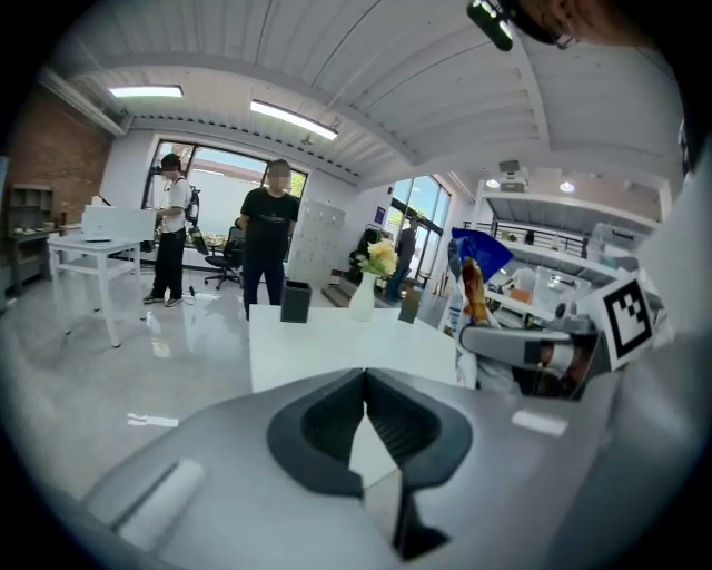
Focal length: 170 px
### What is the distance between the camera and the point at column 276, row 282?
A) 144 cm
B) 82 cm
A

### From where the camera stands, is the table at column 345, row 349 or the point at column 330, row 263 closer?
A) the table at column 345, row 349
B) the point at column 330, row 263
A

### The point at column 319, row 154 or the point at column 276, row 219: which one is farther away from the camera?
A) the point at column 276, row 219
B) the point at column 319, row 154
B

### the point at column 265, row 333 vs the point at column 241, row 184, which is further away
A) the point at column 265, row 333
B) the point at column 241, row 184
B

### Is the point at column 361, row 222 at less than 300 cm from the camera?
A) No
B) Yes
A

